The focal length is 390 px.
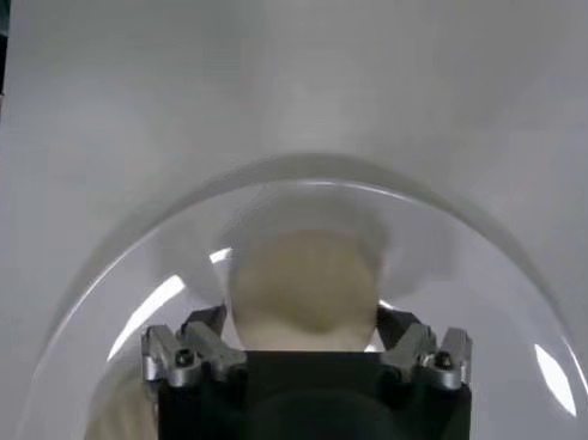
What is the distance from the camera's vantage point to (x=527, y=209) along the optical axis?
255mm

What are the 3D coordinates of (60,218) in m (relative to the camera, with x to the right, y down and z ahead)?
(-0.146, -0.001, 0.239)

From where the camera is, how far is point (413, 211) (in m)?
0.241

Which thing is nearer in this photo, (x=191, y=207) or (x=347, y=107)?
(x=191, y=207)

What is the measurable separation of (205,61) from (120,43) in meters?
0.057

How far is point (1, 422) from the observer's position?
226mm

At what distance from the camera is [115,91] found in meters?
0.249

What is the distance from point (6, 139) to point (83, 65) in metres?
0.068

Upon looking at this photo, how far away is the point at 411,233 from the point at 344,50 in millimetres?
127

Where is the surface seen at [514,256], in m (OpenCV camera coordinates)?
(0.140, 0.023, 0.252)

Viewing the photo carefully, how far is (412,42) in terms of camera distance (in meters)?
0.262

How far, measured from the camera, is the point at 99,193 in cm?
24.2

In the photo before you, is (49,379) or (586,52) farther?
(586,52)

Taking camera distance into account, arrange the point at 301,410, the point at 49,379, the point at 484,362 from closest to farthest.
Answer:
the point at 301,410, the point at 49,379, the point at 484,362

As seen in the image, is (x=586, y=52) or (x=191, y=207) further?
(x=586, y=52)

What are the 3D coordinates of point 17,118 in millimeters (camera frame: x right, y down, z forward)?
(-177, -65, 244)

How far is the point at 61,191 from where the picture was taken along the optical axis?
9.47 inches

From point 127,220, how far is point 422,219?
18.2cm

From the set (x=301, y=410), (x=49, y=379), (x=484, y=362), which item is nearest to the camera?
(x=301, y=410)

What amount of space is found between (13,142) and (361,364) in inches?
9.70

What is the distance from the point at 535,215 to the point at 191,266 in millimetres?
220

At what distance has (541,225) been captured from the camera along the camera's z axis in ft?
0.835

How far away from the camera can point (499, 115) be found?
26.0cm
